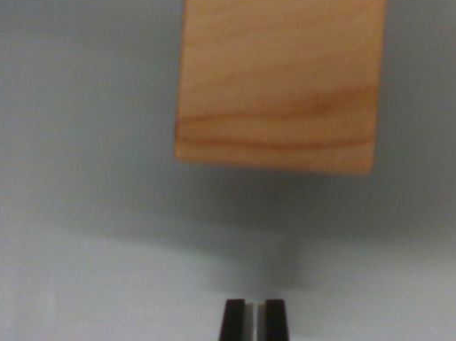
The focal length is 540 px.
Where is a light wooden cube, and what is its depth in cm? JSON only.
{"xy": [283, 40], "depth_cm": 11.7}
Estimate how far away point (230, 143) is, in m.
0.12
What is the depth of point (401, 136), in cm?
16.1
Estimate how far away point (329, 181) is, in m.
0.16
